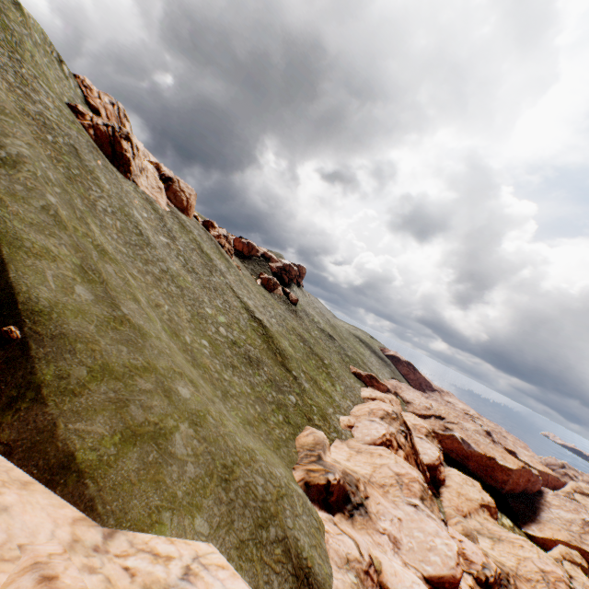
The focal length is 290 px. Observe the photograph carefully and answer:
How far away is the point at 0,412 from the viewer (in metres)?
10.3

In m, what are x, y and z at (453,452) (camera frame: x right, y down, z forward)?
(38.95, 38.72, 72.25)

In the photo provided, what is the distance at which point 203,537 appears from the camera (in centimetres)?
1248

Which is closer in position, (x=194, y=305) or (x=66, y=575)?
(x=66, y=575)

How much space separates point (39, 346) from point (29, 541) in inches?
409

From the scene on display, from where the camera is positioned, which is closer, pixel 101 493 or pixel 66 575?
pixel 66 575

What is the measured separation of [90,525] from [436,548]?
32.5 meters

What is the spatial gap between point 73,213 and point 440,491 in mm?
64915

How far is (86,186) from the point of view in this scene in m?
30.5

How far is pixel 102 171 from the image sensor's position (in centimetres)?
3628

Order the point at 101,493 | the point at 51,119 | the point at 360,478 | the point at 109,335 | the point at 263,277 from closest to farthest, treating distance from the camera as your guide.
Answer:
the point at 101,493, the point at 109,335, the point at 360,478, the point at 51,119, the point at 263,277

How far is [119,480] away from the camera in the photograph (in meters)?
11.1

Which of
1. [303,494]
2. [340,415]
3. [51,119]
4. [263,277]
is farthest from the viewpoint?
[263,277]

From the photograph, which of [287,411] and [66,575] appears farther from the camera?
[287,411]

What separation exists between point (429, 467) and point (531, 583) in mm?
16939

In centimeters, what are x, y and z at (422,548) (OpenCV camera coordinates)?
(1148, 2276, 2634)

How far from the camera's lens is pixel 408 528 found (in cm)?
2802

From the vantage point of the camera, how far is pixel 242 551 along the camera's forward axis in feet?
46.5

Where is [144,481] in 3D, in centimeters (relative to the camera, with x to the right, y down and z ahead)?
(-600, 751, 1181)

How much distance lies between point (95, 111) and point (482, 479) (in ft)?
396

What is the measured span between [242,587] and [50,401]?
34.1 ft

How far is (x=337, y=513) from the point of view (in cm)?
2592

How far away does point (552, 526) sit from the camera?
64.4 meters
